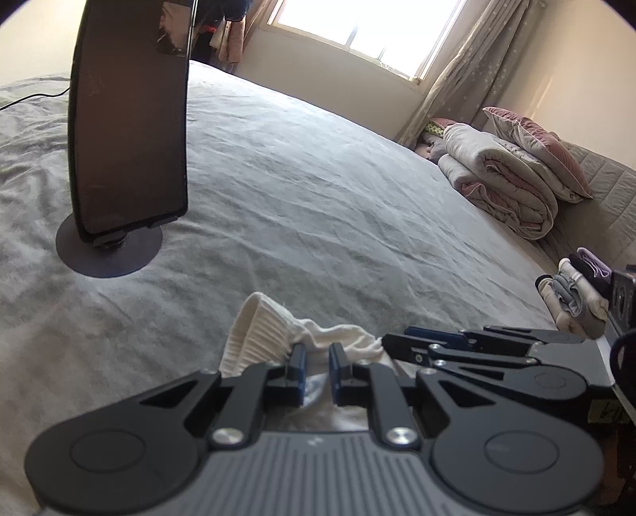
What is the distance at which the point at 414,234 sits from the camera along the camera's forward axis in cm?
41.9

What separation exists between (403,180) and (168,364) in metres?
0.707

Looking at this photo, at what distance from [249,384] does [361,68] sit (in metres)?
2.636

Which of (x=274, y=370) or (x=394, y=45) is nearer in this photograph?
(x=274, y=370)

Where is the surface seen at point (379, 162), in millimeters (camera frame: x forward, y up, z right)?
(745, 315, 175)

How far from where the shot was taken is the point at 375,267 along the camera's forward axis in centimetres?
29.0

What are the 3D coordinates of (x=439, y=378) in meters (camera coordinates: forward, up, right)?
(0.087, -0.032, 0.041)

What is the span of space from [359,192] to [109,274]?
0.386 m

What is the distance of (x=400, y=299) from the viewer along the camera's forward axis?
266mm

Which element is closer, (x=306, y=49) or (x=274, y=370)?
(x=274, y=370)

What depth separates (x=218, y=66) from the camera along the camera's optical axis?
1875 millimetres

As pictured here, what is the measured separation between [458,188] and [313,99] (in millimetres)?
1683

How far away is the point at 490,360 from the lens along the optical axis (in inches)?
5.53

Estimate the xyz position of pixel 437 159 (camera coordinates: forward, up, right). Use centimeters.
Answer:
(162.8, 74.9, 76.1)

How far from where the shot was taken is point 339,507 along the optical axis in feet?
0.134

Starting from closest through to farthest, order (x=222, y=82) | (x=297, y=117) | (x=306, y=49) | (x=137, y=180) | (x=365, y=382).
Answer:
(x=365, y=382)
(x=137, y=180)
(x=297, y=117)
(x=222, y=82)
(x=306, y=49)

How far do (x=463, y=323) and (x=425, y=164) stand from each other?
116.4 centimetres

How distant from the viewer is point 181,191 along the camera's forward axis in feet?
0.550

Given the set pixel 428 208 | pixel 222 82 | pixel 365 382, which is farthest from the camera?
pixel 222 82

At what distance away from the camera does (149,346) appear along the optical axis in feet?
0.444

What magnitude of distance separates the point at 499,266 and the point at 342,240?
42.6 cm

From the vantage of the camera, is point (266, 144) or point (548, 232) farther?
point (548, 232)

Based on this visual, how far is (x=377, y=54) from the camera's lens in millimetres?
1995
